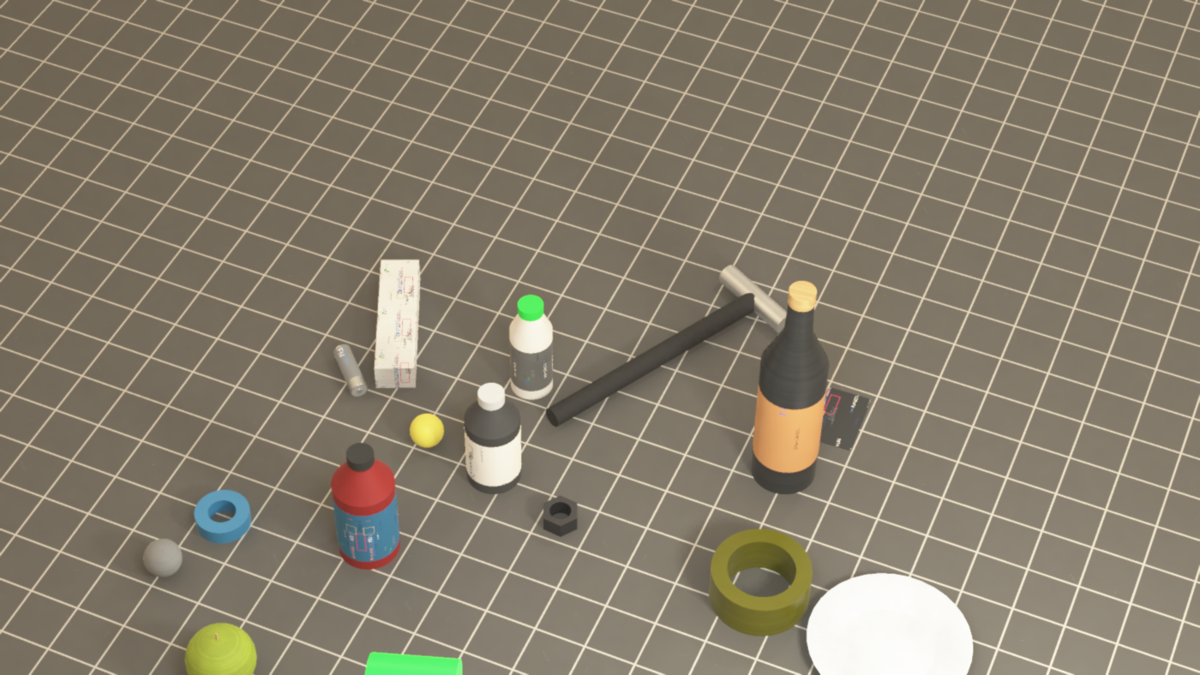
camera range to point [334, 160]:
3.03 m.
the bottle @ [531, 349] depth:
2.69 m.
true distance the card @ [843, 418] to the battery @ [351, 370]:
0.59 m.
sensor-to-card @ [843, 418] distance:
2.74 m.
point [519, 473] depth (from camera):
2.66 m.
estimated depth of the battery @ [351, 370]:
2.75 m.
